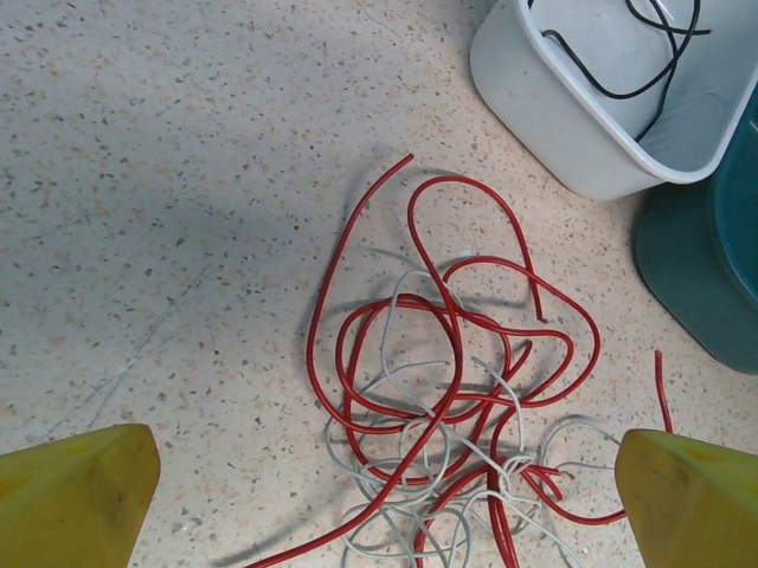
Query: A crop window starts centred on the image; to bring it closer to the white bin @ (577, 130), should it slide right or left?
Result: right
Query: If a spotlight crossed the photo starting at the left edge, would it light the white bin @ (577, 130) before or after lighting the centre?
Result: after
